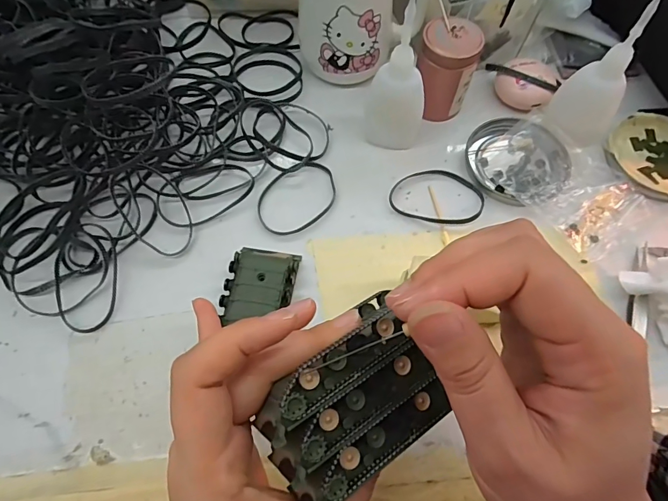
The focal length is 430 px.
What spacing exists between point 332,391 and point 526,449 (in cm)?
6.8

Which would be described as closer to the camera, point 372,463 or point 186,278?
point 372,463

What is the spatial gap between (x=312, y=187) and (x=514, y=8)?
0.738 feet

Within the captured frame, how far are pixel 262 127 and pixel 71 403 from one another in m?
0.24

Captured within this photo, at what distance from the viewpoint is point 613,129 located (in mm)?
340

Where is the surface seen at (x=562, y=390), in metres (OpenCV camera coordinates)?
(0.071, 0.043, 0.129)

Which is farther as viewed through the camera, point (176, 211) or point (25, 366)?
point (176, 211)

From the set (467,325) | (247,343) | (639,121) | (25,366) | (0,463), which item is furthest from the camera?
(639,121)

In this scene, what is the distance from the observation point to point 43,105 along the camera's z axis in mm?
323

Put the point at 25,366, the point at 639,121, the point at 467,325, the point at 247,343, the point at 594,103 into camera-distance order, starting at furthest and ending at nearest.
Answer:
the point at 639,121 > the point at 594,103 > the point at 25,366 > the point at 247,343 > the point at 467,325

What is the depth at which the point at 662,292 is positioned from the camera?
267 mm

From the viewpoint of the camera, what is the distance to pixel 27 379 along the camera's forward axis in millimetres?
267

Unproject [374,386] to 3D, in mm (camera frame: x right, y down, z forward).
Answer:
(16, 54, 166)

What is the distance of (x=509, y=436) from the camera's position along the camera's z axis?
0.13 m

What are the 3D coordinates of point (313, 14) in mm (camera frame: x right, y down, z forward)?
(-15, -178, 326)

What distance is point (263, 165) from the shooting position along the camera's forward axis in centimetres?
32.9

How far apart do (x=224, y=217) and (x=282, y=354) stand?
17.0cm

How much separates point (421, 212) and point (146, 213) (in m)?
0.20

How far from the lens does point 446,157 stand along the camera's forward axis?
1.124 feet

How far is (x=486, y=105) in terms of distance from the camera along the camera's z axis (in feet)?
1.20

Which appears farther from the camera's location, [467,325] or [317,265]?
[317,265]

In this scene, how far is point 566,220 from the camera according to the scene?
30.1cm

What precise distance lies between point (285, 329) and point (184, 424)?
0.05m
